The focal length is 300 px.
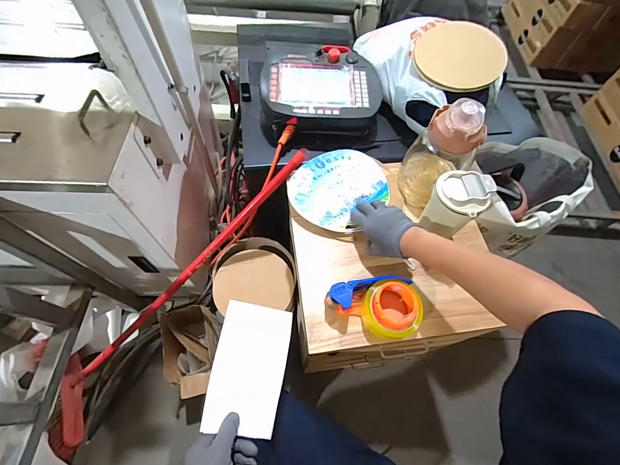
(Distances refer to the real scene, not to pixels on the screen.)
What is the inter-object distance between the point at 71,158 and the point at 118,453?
2.807 ft

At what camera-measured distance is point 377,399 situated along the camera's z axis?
3.174 ft

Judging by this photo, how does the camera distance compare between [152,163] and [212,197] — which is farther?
[212,197]

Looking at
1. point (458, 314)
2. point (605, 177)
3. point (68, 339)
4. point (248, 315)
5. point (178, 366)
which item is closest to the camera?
point (248, 315)

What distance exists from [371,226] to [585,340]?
1.066 ft

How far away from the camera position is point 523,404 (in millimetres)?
276

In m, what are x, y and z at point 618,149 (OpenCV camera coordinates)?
(1.371, -0.369, 1.334)

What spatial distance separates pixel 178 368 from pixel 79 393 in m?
0.294

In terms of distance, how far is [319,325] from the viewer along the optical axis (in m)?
0.530

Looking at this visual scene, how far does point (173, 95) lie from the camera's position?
0.638 meters

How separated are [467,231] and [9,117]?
88.2 cm

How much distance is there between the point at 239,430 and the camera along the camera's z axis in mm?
413

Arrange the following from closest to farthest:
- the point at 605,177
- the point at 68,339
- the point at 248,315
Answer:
the point at 248,315 → the point at 68,339 → the point at 605,177

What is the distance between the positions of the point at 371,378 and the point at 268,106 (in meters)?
0.875

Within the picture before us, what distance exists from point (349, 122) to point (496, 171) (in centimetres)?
36.3

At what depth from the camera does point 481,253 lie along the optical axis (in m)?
0.415

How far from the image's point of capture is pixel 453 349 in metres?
1.003

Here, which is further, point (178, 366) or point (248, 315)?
point (178, 366)

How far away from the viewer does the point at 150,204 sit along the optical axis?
639 mm

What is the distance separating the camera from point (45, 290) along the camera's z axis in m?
0.978

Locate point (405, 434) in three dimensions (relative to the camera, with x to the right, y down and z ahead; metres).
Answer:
(0.296, 0.630, 0.933)

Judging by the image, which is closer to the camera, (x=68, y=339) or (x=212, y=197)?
(x=68, y=339)

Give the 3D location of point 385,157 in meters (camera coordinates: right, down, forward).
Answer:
(0.178, -0.177, 0.708)
